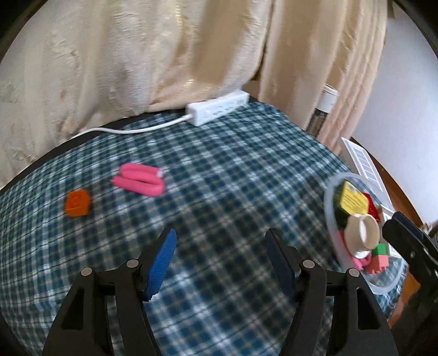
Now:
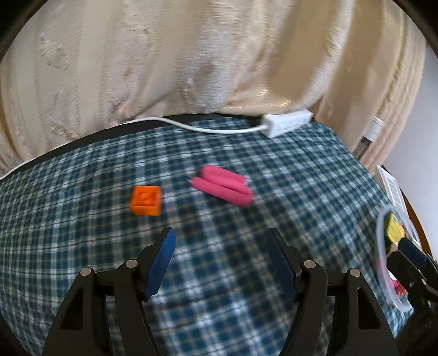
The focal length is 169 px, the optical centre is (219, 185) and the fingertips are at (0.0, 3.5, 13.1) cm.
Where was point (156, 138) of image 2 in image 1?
[92, 148]
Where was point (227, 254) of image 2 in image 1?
[138, 243]
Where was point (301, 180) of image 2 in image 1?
[225, 161]
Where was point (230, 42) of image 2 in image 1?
[137, 45]
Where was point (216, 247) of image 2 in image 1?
[130, 237]
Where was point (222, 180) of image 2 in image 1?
[137, 175]
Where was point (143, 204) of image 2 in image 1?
[73, 206]
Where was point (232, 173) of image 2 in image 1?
[148, 167]
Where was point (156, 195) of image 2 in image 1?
[82, 197]
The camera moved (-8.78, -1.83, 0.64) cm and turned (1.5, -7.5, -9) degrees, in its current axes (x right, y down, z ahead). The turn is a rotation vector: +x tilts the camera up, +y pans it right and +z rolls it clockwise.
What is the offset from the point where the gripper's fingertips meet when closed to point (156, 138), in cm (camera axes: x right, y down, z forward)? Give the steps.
Same point in image 1: (92, 148)
Lens distortion: too large to triangulate
Estimated depth ~ 29.4 cm
Right of the camera ~ -12.0 cm
Down from the camera ~ -8.8 cm
Offset = (right, down, depth) - fingertips = (-12.0, -8.8, 29.4) - (0.0, 3.5, 13.1) = (-12.0, -12.3, 16.3) cm
Between the fingers? no
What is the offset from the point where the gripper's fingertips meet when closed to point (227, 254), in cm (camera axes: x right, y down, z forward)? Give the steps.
Same point in image 1: (138, 243)
Lens distortion: too large to triangulate
Estimated depth ~ 17.6 cm
Right of the camera ~ 0.8 cm
Down from the camera ~ 7.6 cm
Offset = (right, down, depth) - fingertips = (0.8, 7.6, 17.6) - (0.0, 3.5, 13.1) = (0.8, 4.1, 4.5) cm
Between the fingers? no
